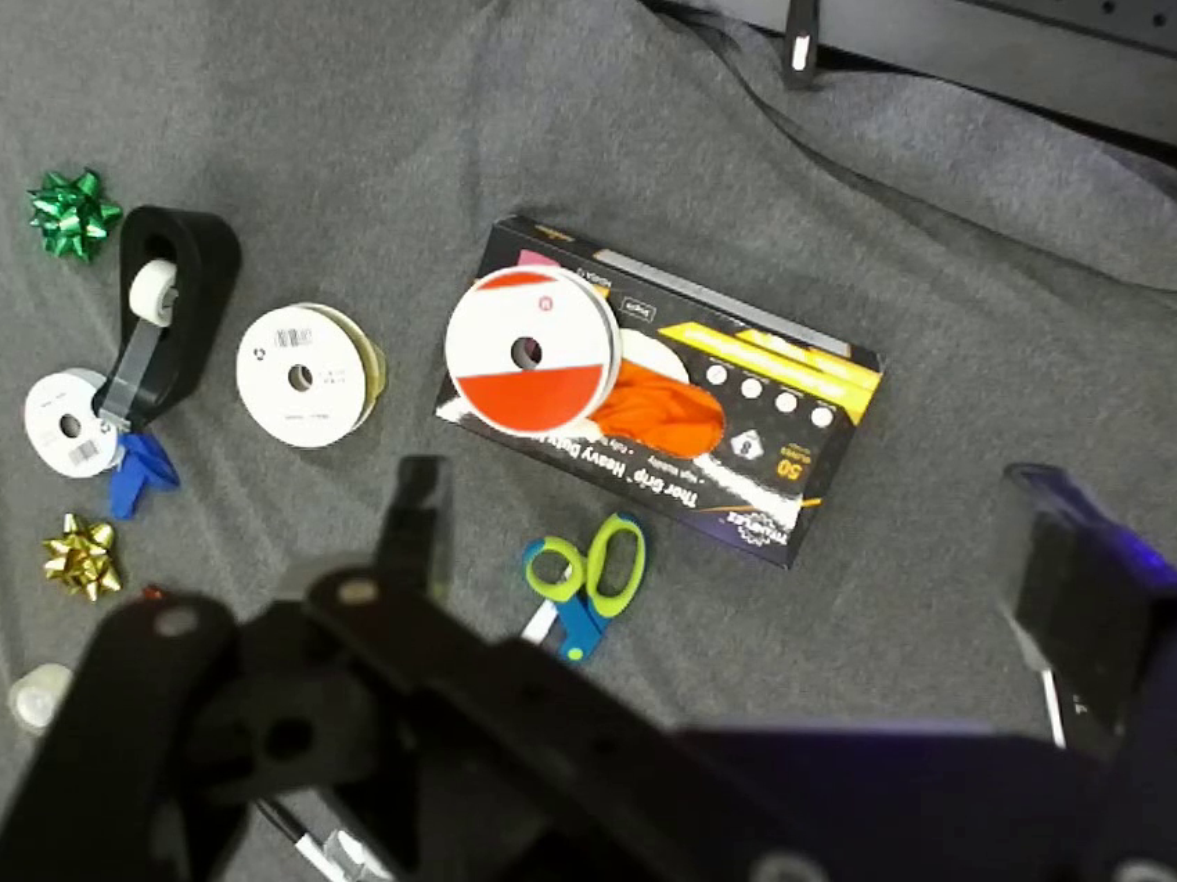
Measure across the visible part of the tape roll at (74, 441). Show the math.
Real span ≈ 8.6 cm
Edges: (56, 372), (83, 477)
Span in pixels = √((83 − 56)² + (477 − 372)²) = 108 px
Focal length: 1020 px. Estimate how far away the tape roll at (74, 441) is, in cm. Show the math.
Depth = focal length × real span / span in pixels = 1020 × 8.6 / 108 = 81.2 cm
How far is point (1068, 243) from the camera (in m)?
0.58
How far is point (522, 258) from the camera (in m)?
0.63
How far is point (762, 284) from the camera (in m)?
0.64
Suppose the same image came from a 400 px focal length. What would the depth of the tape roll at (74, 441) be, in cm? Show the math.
Depth = focal length × real span / span in pixels = 400 × 8.6 / 108 = 31.9 cm
